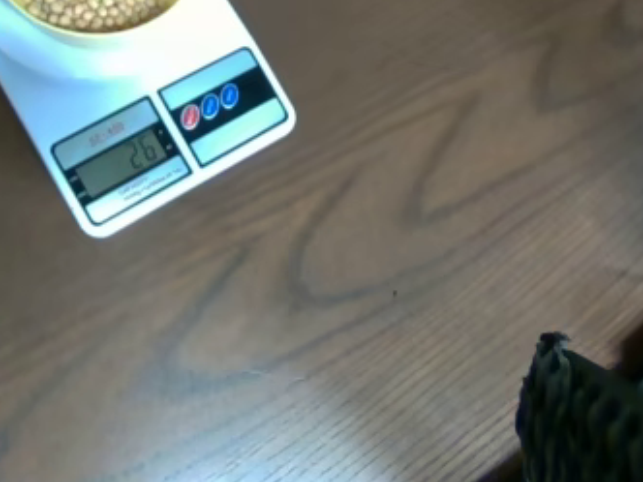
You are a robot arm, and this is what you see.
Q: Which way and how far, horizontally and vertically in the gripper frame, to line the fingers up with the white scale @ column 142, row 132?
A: 54 mm to the left; 80 mm down
